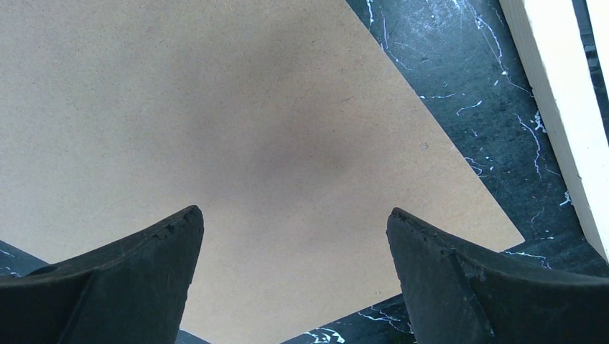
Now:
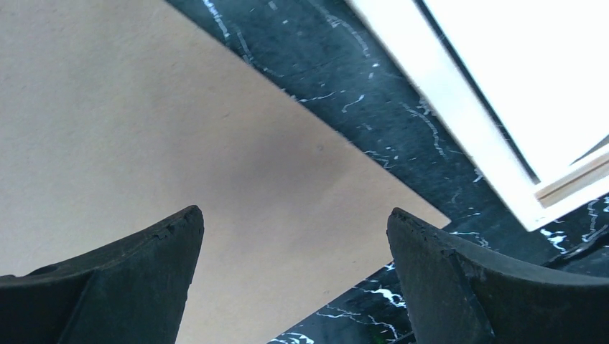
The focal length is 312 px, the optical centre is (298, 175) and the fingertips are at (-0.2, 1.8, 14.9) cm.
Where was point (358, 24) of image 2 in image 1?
[501, 29]
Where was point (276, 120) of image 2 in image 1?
[393, 111]
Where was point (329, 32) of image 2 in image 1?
[472, 33]
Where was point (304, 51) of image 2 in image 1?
[439, 48]
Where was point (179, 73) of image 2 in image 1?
[316, 50]
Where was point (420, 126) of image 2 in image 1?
[526, 140]
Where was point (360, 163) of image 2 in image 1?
[458, 167]
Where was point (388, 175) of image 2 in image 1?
[479, 185]
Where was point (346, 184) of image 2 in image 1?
[437, 187]
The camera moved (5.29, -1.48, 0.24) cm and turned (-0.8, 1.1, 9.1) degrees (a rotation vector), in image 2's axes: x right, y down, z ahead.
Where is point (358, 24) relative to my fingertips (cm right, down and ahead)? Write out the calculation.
Same point in image 1: (501, 29)
Lens distortion: small
Without the rotation = (501, 29) rotated by (0.8, -1.1, -9.1) degrees = (468, -4)
Shift in x = 468 − 358 = 110 px
Pixels from centre = 468 − 298 = 170 px
Depth = (focal length × move right − pixels from centre × move ahead) ÷ shift = (312 × 5.29 − 170 × 0.24) ÷ 110 = (1650.48 − 40.8) ÷ 110 = 1609.68 ÷ 110 = 14.6 cm
Right of the camera = (x − centre x) × depth ÷ focal length = (358 − 298) × 14.6 ÷ 312 = 2.8 cm
Down from the camera = (y − centre y) × depth ÷ focal length = (24 − 175) × 14.6 ÷ 312 = -7.1 cm
Offset = (right, down, depth) − fingertips = (2.8, -7.1, 14.6) − (-0.2, 1.8, 14.9) = (3.0, -8.9, -0.3) cm
Would the fingertips close on that exact spot? no
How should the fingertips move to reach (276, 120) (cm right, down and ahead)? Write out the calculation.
Same point in image 1: (393, 111)
Lens distortion: small
Without the rotation = (393, 111) rotated by (0.8, -1.1, -9.1) degrees = (375, 93)
Shift in x = 375 − 276 = 99 px
Pixels from centre = 375 − 298 = 77 px
Depth = (focal length × move right − pixels from centre × move ahead) ÷ shift = (312 × 5.29 − 77 × 0.24) ÷ 99 = (1650.48 − 18.48) ÷ 99 = 1632 ÷ 99 = 16.5 cm
Right of the camera = (x − centre x) × depth ÷ focal length = (276 − 298) × 16.5 ÷ 312 = -1.2 cm
Down from the camera = (y − centre y) × depth ÷ focal length = (120 − 175) × 16.5 ÷ 312 = -2.9 cm
Offset = (right, down, depth) − fingertips = (-1.2, -2.9, 16.5) − (-0.2, 1.8, 14.9) = (-1.0, -4.7, 1.6) cm
Would the fingertips close on that exact spot? no
